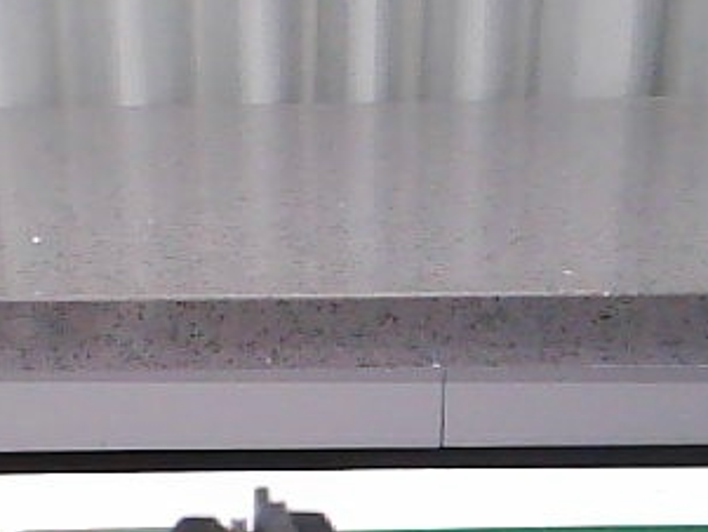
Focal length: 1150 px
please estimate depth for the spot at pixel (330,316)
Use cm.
57.0
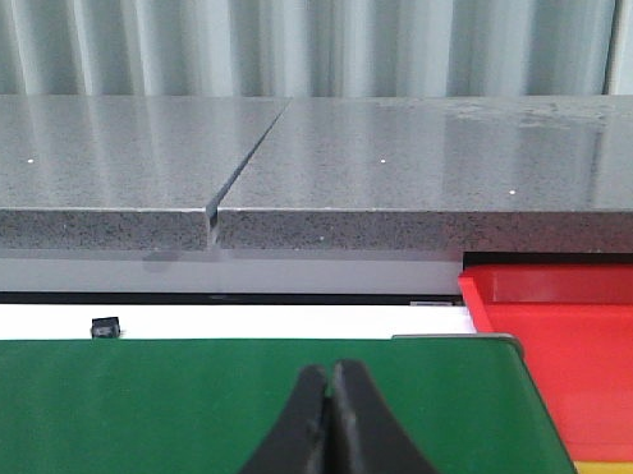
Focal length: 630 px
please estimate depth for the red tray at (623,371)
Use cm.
46.2
